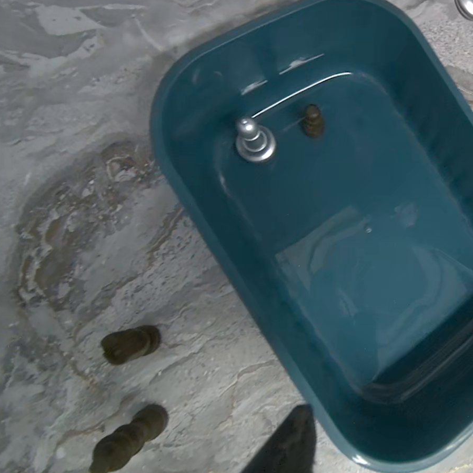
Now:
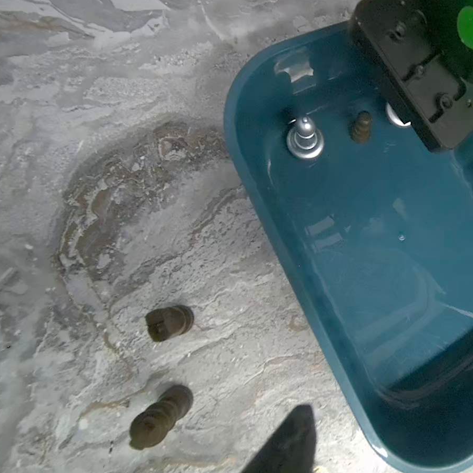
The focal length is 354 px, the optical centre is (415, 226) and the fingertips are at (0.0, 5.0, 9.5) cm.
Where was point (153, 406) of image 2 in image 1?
[120, 429]
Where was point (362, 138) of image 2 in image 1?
[316, 132]
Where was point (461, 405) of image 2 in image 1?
[445, 393]
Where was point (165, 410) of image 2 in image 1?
[130, 433]
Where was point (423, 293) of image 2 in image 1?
[395, 283]
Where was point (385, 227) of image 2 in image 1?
[349, 221]
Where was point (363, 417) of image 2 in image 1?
[329, 422]
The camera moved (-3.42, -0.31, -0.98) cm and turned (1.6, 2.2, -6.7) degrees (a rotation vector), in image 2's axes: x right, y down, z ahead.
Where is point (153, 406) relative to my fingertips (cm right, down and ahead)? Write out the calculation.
Match in image 1: (120, 429)
Lens distortion: small
Corrected for the turn = (120, 429) rotated by (-1.6, -2.2, 6.7) degrees = (68, 411)
Disparity in x = 68 - 153 = -85 px
Pixels from centre = 68 - 415 = -347 px
Depth = (focal length * move right - pixels from centre * move ahead) / disparity = (354 * (-3.42) - (-347) * (-0.98)) / (-85) = (-1210.68 - 340.06) / (-85) = -1550.74 / (-85) = 18.2 cm
Right of the camera: about -13.5 cm
Down from the camera: about 8.7 cm
From the fingertips = (right, down, depth) - fingertips = (-13.5, 8.7, 18.2) - (0.0, 5.0, 9.5) = (-13.5, 3.7, 8.7) cm
Between the fingers? no
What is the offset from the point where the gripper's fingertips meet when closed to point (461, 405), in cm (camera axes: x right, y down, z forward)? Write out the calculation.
Match in image 1: (445, 393)
Lens distortion: small
Corrected for the turn = (445, 393) rotated by (-1.6, -2.2, 6.7) degrees = (411, 407)
Disparity in x = 411 - 461 = -50 px
Pixels from centre = 411 - 415 = -4 px
Depth = (focal length * move right - pixels from centre * move ahead) / disparity = (354 * (-3.42) - (-4) * (-0.98)) / (-50) = (-1210.68 - 3.92) / (-50) = -1214.6 / (-50) = 24.3 cm
Right of the camera: about 3.2 cm
Down from the camera: about 11.5 cm
From the fingertips = (right, down, depth) - fingertips = (3.2, 11.5, 24.3) - (0.0, 5.0, 9.5) = (3.2, 6.5, 14.8) cm
Between the fingers? no
